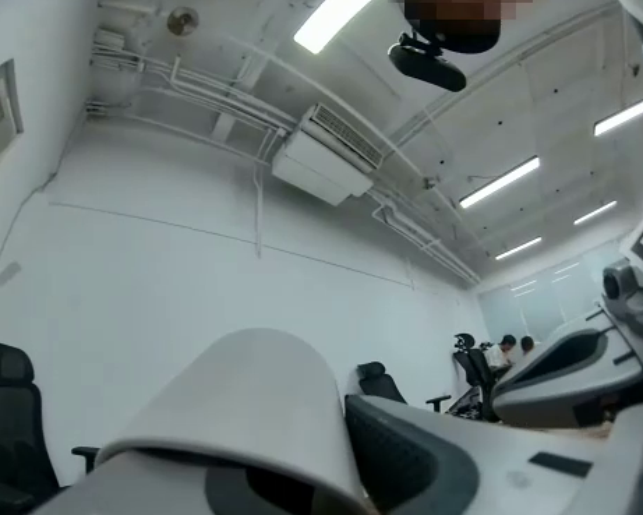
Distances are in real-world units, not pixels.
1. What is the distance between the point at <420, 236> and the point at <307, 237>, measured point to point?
197.4 cm
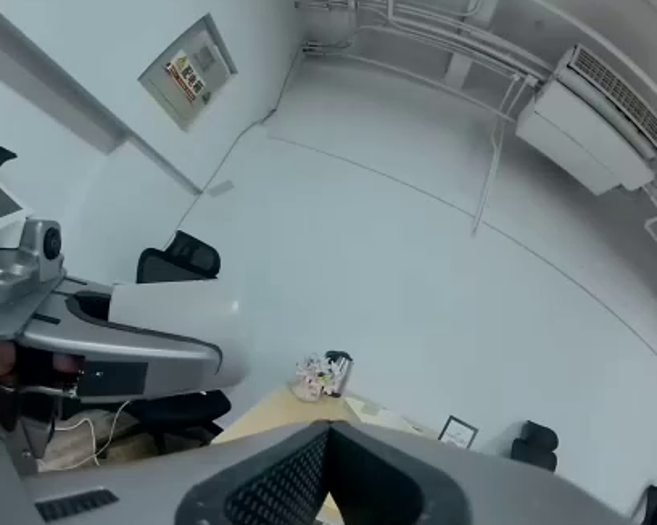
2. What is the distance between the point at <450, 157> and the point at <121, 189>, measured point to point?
213.0 cm
